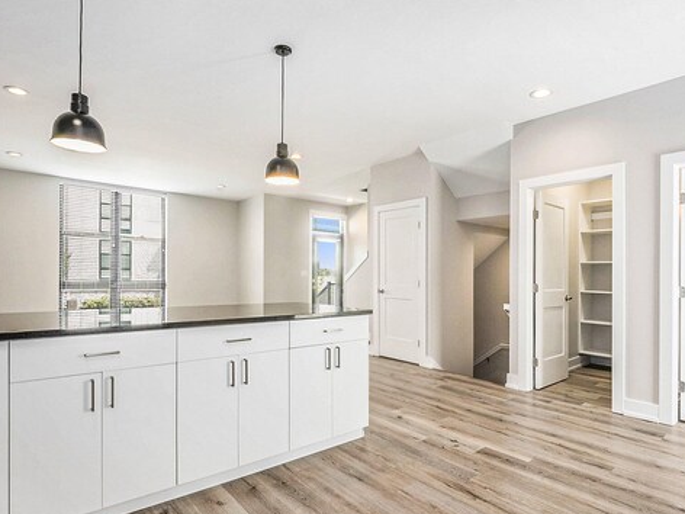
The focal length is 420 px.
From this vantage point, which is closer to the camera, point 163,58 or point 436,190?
point 163,58

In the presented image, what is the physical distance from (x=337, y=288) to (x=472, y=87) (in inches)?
242

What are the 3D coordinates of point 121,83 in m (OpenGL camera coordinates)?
(-1.74, 1.36, -3.48)

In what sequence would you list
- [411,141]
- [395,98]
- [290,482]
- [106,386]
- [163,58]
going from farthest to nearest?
[411,141]
[395,98]
[163,58]
[290,482]
[106,386]

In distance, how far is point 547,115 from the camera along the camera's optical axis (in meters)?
3.97

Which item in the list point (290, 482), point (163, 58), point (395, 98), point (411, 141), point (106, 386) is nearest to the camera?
point (106, 386)

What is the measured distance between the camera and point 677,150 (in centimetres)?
322

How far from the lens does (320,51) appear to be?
2.94 m

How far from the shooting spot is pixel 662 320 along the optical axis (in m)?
3.21

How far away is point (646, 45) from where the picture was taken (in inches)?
109

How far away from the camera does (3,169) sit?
629 centimetres

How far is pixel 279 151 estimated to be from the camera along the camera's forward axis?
10.1 ft

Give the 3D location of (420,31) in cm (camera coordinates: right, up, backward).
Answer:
(48, 138, -266)

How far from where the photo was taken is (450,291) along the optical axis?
5341 mm

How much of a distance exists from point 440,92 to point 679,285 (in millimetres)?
2444

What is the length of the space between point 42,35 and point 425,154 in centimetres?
370

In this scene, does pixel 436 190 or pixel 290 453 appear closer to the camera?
pixel 290 453

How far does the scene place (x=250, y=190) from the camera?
25.4ft

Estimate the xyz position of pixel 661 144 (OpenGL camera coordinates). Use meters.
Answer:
(2.52, 0.88, -3.31)

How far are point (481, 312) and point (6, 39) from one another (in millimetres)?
6246

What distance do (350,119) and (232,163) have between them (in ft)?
7.46

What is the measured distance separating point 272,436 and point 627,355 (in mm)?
2958

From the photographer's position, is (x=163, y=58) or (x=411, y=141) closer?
(x=163, y=58)
